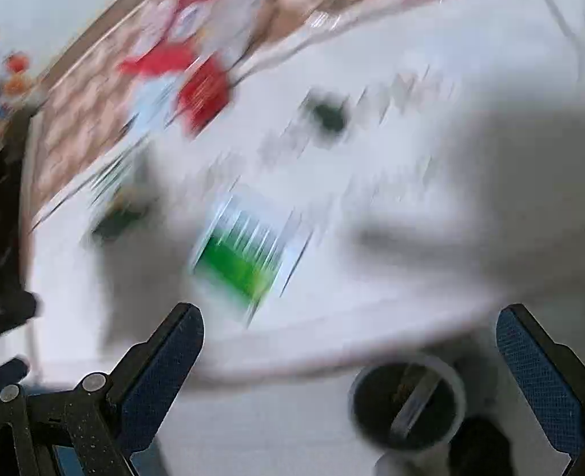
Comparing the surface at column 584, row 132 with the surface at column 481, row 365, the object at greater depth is the surface at column 481, row 365.
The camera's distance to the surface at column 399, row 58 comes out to 22.9 centimeters.
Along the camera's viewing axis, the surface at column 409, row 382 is 77.3 centimeters out.
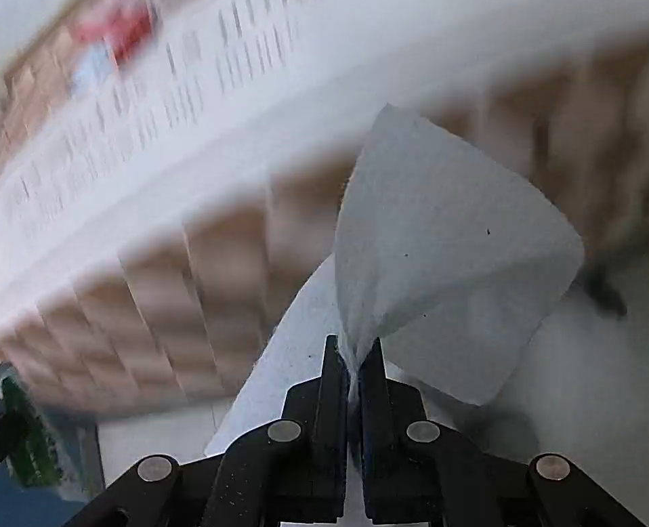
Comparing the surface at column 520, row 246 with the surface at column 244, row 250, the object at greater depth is the surface at column 244, row 250.
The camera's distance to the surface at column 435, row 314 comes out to 12.3 centimeters.
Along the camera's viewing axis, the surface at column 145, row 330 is 31.7 centimeters out.
